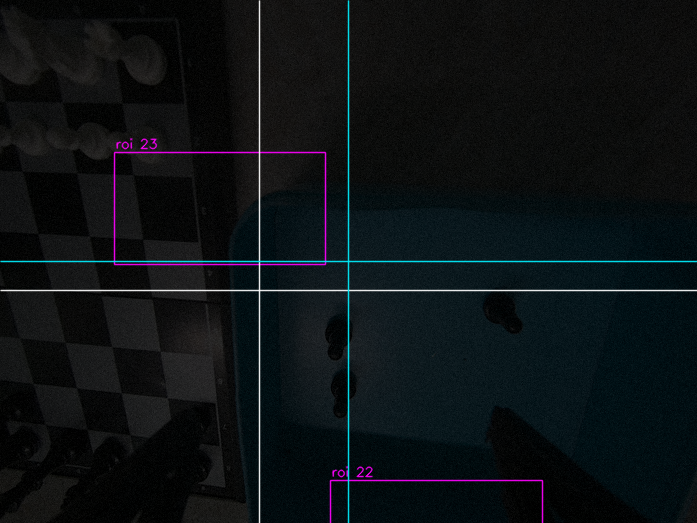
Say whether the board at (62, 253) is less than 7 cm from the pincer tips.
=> No.
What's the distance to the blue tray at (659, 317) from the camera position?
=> 13.1 cm.
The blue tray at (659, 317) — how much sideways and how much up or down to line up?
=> Right by 14.3 cm, then up by 0.6 cm.
